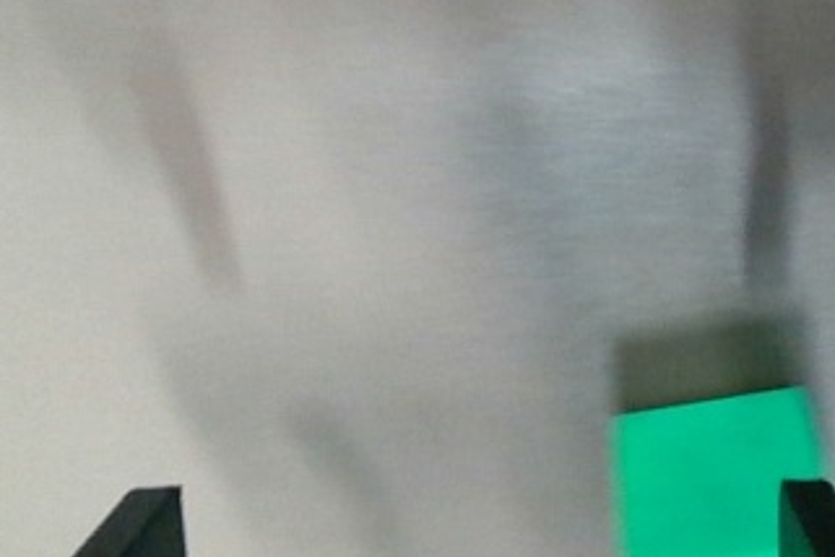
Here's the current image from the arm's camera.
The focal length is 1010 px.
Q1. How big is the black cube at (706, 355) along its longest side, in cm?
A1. 3.2cm

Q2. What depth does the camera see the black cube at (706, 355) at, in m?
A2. 0.176m

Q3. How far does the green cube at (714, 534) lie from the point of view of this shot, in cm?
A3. 15.8cm

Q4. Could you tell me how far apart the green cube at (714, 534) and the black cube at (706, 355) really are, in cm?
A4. 3.0cm

